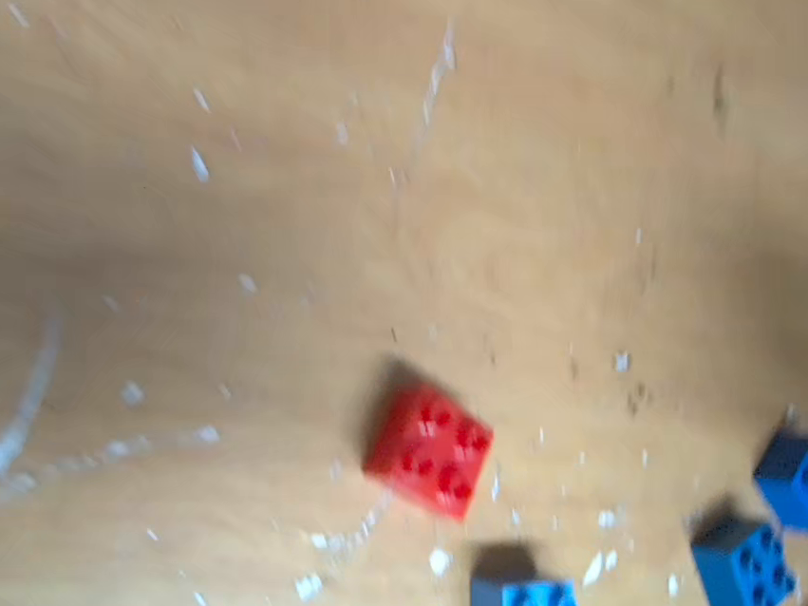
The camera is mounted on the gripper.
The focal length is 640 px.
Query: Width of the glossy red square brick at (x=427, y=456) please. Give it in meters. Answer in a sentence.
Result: That'd be about 0.036 meters.
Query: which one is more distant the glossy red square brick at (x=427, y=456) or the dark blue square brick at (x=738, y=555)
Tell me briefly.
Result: The dark blue square brick, by depth.
